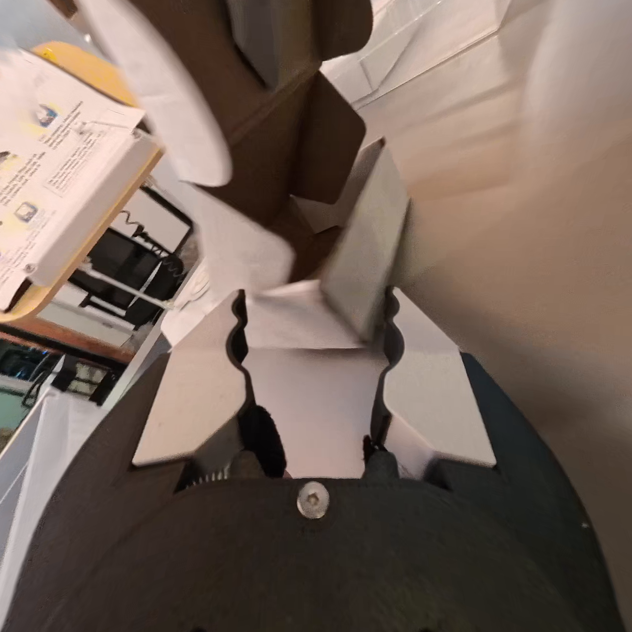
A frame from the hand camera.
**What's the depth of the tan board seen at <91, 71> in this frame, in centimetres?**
Roughly 34.7 centimetres.

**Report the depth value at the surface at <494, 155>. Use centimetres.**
Looks like 19.3 centimetres.

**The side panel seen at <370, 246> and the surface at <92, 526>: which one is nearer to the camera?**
The surface at <92, 526>, it seems.

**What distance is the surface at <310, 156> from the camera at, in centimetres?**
Close to 17.7 centimetres.

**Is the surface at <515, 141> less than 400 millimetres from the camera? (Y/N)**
Y

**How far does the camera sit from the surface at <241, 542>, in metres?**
Maybe 0.044 metres.

